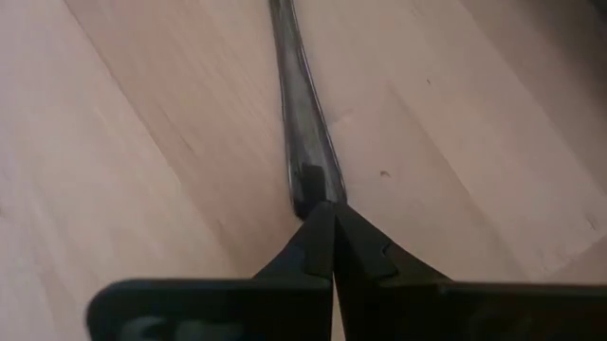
Tell me the distance between point column 321, row 232 and point column 279, row 61.
[1] 8 cm
[2] 38 cm
[3] 17 cm
[1] 8 cm
camera to point column 433, row 231 distance pls
[1] 6 cm
[2] 13 cm
[2] 13 cm
Checking: how far is point column 361, row 210 from my camera right now?
[1] 13 cm
[2] 6 cm
[1] 13 cm
